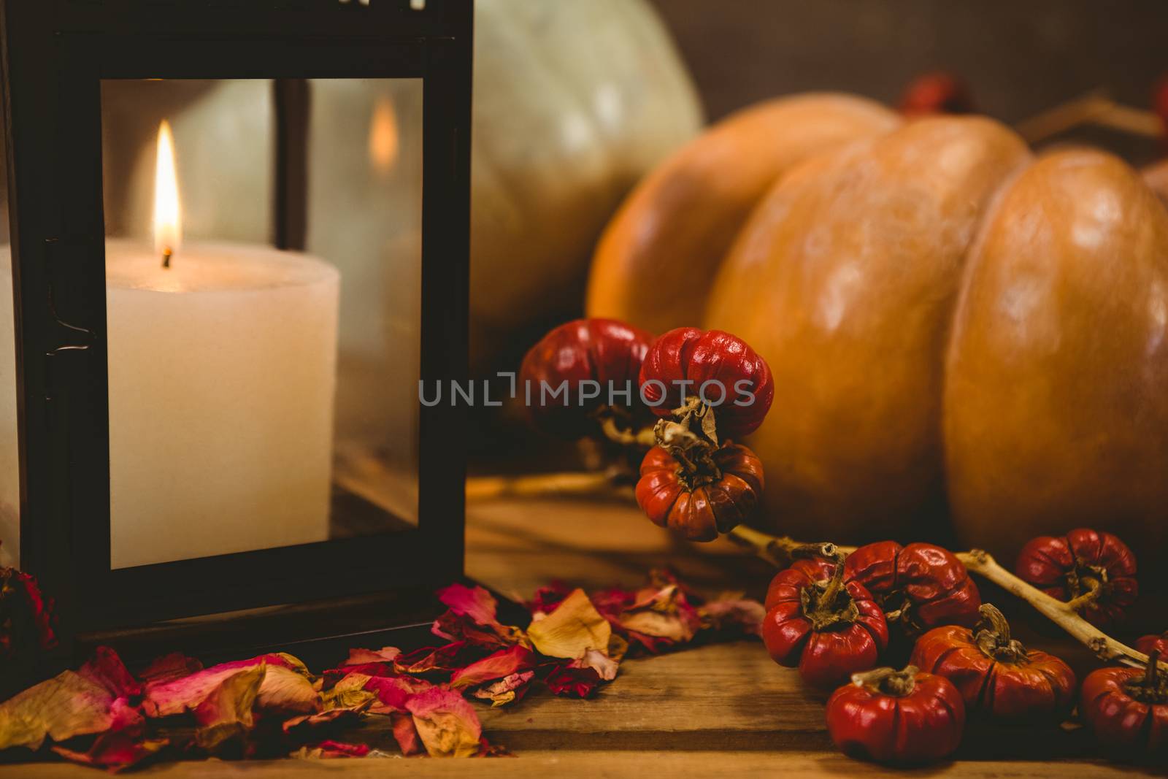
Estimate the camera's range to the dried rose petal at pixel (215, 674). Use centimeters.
52.2
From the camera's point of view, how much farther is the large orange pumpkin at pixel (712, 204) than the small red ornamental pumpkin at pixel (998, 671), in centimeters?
17.2
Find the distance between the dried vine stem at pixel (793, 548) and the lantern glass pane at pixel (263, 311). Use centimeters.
16.6
